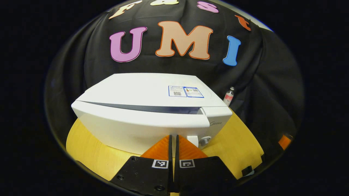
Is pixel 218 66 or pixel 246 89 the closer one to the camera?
pixel 218 66

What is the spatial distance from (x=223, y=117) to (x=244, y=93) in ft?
2.512

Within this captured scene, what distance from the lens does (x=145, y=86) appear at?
213 mm

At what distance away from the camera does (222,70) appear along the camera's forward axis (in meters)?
0.526

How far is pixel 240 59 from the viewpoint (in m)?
0.449

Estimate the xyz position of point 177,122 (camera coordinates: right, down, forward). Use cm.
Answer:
(0.5, 3.8, 12.3)

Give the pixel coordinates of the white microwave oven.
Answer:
[142, 109]

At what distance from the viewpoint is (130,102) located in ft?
0.487

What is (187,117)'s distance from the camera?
0.436ft

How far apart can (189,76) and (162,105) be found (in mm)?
233

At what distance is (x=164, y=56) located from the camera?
18.53 inches

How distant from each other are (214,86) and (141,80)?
54.3 centimetres

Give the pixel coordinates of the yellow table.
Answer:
(90,152)

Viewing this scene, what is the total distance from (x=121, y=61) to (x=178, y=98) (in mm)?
574

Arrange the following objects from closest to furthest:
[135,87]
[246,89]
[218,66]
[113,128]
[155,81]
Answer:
[113,128] → [135,87] → [155,81] → [218,66] → [246,89]

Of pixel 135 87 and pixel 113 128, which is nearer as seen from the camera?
pixel 113 128

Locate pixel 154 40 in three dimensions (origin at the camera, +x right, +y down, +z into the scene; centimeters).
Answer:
(-11.9, -40.9, 40.8)

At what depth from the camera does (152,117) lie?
12.5cm

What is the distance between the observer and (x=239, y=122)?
43.0cm
